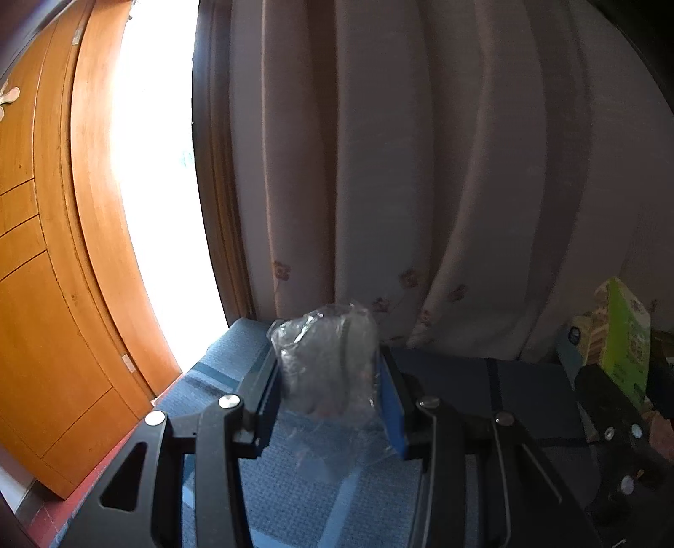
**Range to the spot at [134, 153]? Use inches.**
25.7

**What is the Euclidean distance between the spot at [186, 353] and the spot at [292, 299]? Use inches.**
47.5

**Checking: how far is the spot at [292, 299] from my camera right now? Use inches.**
9.5

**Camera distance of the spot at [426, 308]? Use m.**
0.205

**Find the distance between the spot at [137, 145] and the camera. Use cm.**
62.9

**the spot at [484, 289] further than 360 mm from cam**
no

